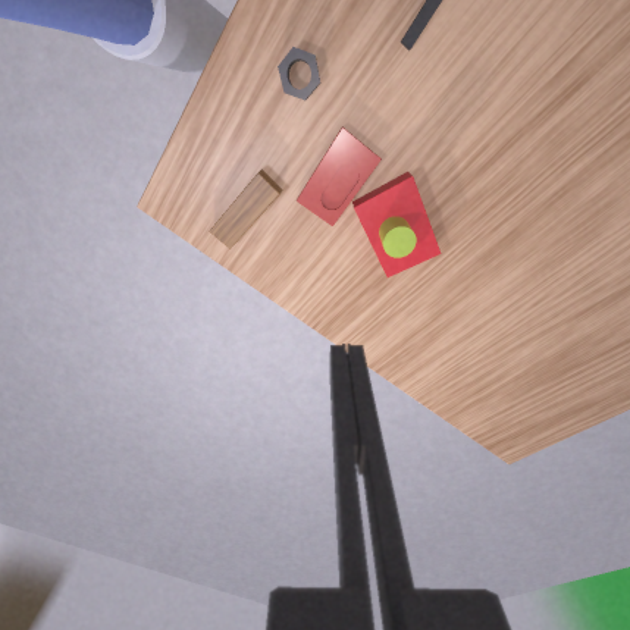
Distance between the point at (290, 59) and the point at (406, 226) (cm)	20.3
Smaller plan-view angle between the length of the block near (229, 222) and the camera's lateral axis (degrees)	45
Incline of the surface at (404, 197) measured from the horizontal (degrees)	0
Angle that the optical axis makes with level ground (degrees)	57
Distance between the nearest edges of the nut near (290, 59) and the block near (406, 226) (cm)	12.1
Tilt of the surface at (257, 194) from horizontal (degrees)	0
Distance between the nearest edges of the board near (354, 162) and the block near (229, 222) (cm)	2.1
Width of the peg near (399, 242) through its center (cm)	3.7
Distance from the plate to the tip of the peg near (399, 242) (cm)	4.0
